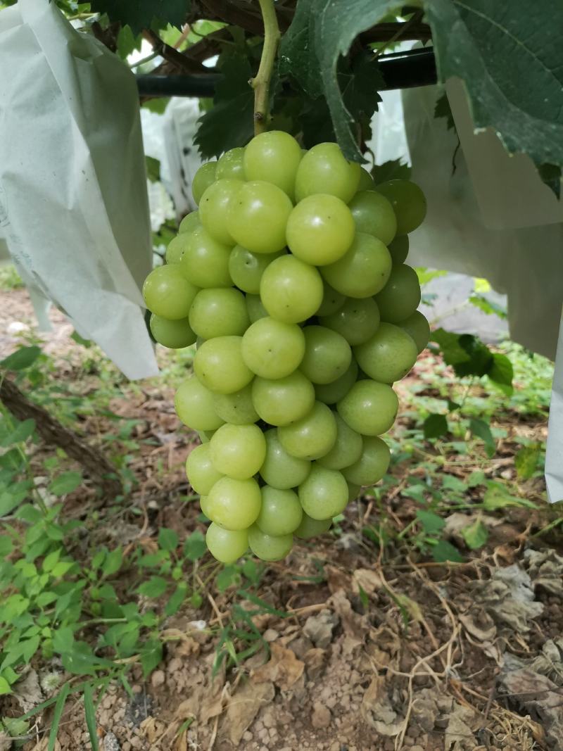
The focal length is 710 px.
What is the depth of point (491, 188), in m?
0.37
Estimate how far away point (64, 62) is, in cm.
35.3
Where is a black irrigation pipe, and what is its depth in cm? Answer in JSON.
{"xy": [388, 65], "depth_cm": 36.1}
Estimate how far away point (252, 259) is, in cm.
27.7
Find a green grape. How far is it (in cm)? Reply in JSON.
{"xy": [259, 217], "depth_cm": 25.9}
